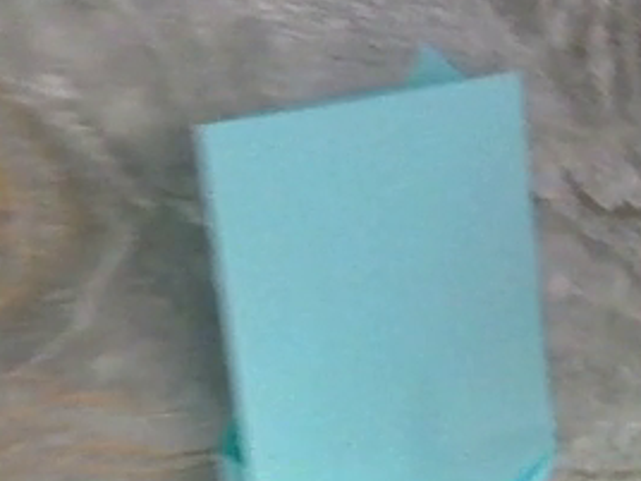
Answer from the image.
1. Judge whether the point at (x=450, y=120) lies more than 0.35 m away from the camera. Yes or no?
No
2. distance from camera to the point at (x=326, y=17)? Measure in m. Leave out the unit.
0.196
3. Distance of the point at (x=1, y=185) from camera < 0.08 m? Yes or no?
No
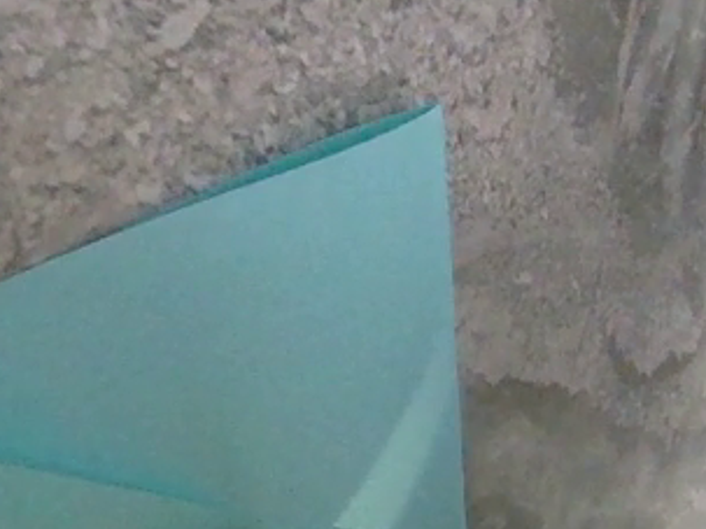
4. Judge whether the point at (x=683, y=406) lies more than 0.43 m away from the camera. Yes or no?
No
5. distance from camera to the point at (x=427, y=262)? Measure in m. Leave out the unit.
0.107
6. Distance of the point at (x=12, y=47) from camera < 0.05 m? Yes or no?
No
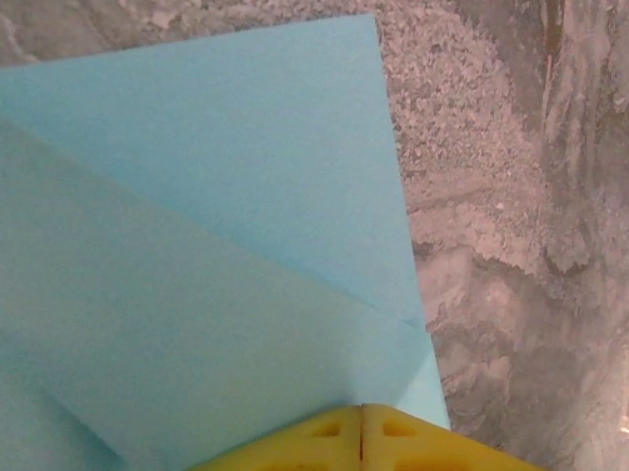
7. Judge whether the point at (x=407, y=446) lies more than 0.2 m away from the camera. Yes or no?
No
8. distance from camera to the point at (x=120, y=295)? Measure in m. Leave out the unit.
0.064
9. Distance of the point at (x=367, y=201) from camera < 0.2 m? Yes or no?
Yes
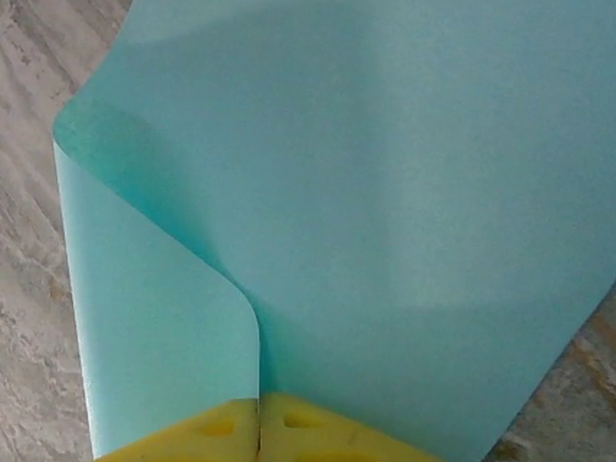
10. Judge whether the point at (x=7, y=337) lies more than 0.07 m away from the camera. Yes or no?
Yes
11. distance from camera to the point at (x=415, y=290)? Measure in m. Leave out the unit.
0.086
12. Distance of the point at (x=324, y=159) from camera < 0.05 m? Yes or no?
No
